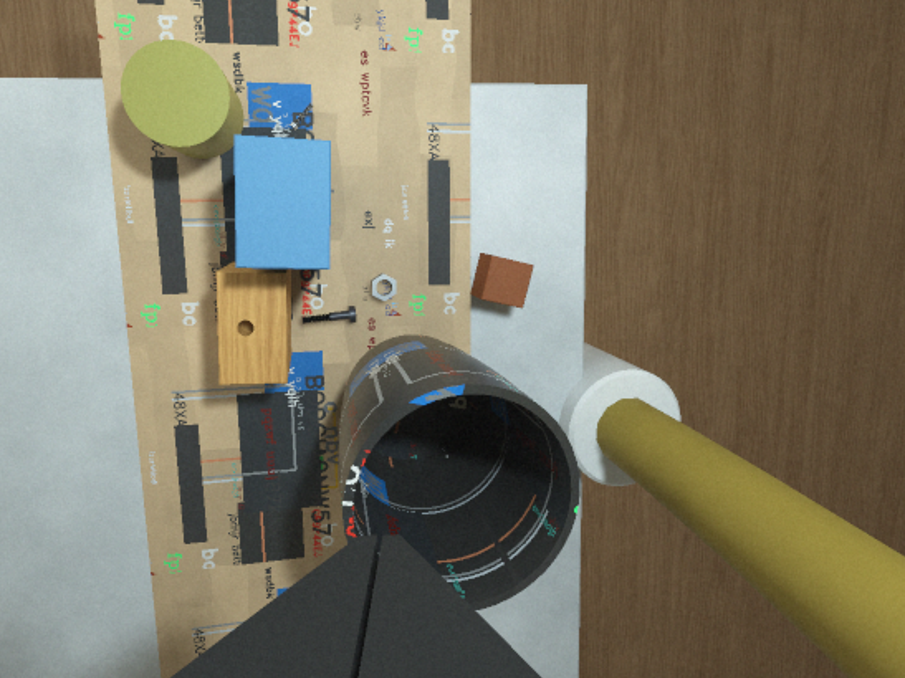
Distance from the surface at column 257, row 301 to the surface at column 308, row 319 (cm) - 7.1 cm
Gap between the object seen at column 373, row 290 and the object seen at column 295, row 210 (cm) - 3.4 cm
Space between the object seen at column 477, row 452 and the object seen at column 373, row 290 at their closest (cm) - 2.6 cm
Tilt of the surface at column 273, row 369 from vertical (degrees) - 90 degrees
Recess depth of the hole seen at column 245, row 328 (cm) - 1.4 cm
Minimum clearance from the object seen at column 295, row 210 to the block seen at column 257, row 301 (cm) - 0.5 cm
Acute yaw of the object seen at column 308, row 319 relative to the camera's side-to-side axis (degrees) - 4 degrees
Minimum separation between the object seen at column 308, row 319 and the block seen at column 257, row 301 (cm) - 0.7 cm
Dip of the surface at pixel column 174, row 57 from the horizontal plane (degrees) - 0 degrees
